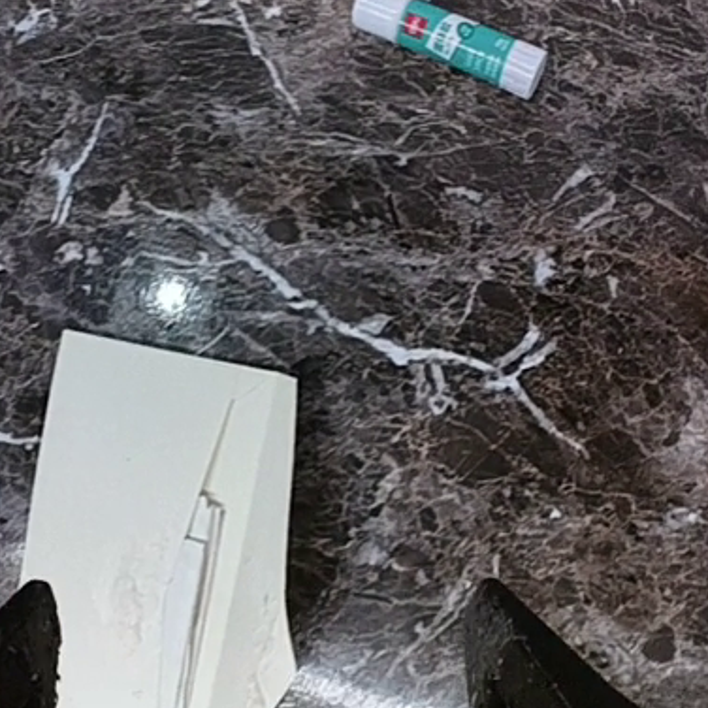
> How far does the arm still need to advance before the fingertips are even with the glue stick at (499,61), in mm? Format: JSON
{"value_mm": 206}
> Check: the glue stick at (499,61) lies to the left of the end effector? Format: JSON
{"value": false}
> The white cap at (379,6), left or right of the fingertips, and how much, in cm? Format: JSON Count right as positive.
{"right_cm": 5.3}
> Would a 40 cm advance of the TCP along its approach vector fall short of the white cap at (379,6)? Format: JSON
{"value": false}
